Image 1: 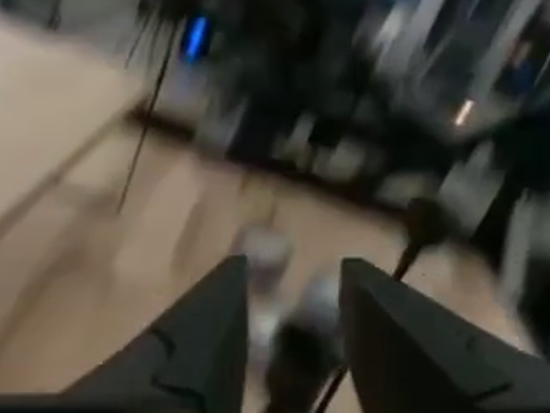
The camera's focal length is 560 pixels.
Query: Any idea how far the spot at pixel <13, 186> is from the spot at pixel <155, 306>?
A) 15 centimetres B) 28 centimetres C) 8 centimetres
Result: A
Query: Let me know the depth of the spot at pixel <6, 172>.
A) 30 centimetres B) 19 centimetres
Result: A
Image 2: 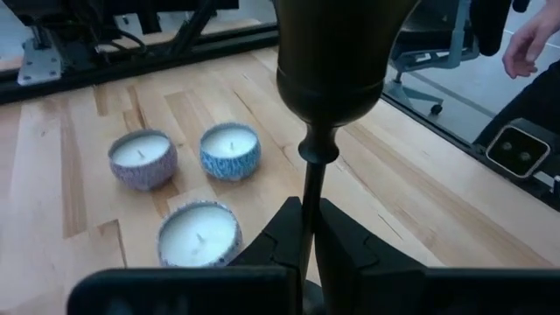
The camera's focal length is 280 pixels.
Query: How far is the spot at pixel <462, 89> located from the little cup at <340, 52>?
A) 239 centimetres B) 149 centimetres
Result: A
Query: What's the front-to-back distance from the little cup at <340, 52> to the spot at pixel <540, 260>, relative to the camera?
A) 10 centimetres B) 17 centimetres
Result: B
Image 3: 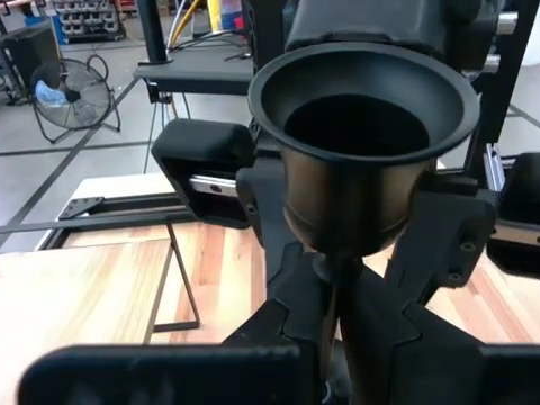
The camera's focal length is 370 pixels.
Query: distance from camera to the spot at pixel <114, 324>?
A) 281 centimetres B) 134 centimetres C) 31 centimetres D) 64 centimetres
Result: C
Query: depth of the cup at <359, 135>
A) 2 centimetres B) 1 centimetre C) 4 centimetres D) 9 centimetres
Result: D
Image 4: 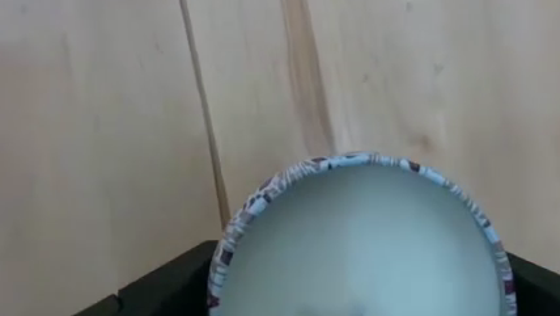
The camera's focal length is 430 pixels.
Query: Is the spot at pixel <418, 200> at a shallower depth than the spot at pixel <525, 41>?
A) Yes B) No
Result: A
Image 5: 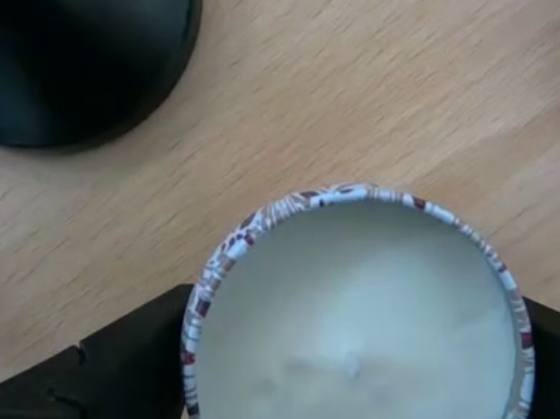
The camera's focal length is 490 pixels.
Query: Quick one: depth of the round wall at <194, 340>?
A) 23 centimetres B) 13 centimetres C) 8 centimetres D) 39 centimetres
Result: C
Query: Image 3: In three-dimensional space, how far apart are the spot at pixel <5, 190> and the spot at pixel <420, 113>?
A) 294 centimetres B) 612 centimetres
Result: A
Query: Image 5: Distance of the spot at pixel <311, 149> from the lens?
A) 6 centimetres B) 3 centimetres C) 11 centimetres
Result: C
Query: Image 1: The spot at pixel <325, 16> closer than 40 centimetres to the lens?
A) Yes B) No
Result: B
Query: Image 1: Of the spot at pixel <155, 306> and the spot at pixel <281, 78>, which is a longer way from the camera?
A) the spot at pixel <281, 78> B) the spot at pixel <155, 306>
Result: A
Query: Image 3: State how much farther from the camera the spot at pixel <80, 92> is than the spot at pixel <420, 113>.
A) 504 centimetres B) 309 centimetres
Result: B
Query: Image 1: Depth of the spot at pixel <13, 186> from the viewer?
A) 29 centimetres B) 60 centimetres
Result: A
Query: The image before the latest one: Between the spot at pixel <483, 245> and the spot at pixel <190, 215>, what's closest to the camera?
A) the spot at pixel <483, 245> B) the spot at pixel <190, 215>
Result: A
